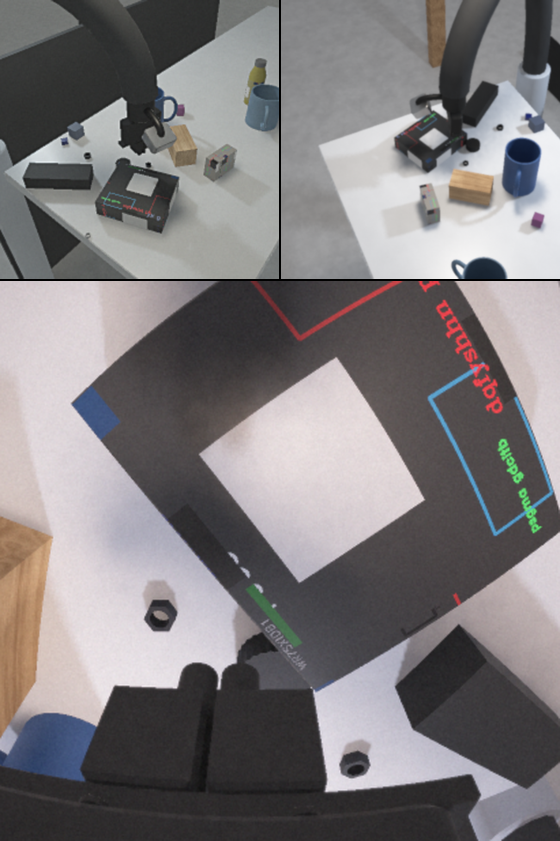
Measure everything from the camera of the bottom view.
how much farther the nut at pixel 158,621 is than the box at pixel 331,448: 5.9 centimetres
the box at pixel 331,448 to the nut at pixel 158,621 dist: 11.0 centimetres
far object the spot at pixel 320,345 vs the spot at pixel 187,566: the spot at pixel 187,566
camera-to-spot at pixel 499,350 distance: 13.6 centimetres
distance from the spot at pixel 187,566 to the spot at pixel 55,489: 6.7 centimetres
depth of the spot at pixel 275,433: 11.2 centimetres
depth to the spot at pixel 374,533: 12.5 centimetres
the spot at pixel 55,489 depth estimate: 14.9 centimetres
